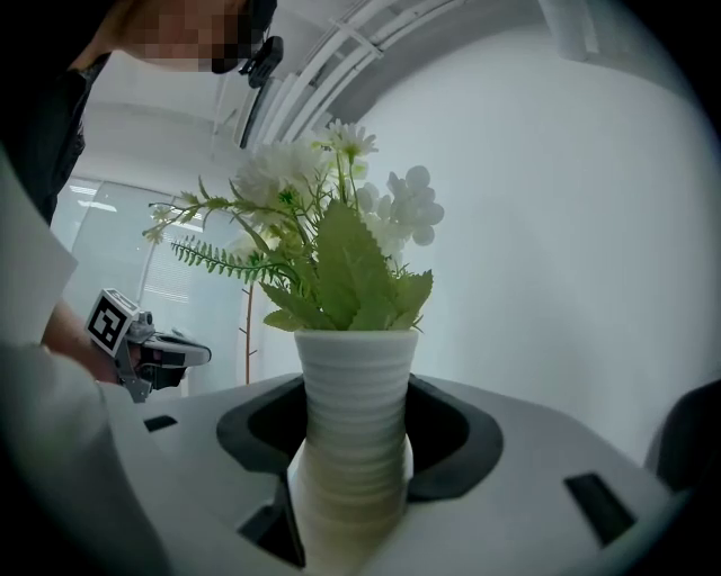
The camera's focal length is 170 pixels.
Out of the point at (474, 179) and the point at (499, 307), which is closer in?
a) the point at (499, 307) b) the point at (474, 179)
a

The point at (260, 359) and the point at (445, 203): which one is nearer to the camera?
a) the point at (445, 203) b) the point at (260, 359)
a

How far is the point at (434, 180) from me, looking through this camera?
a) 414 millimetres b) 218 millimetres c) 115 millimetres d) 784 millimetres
a

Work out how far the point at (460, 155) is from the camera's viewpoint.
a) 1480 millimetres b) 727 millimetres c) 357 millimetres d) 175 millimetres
c

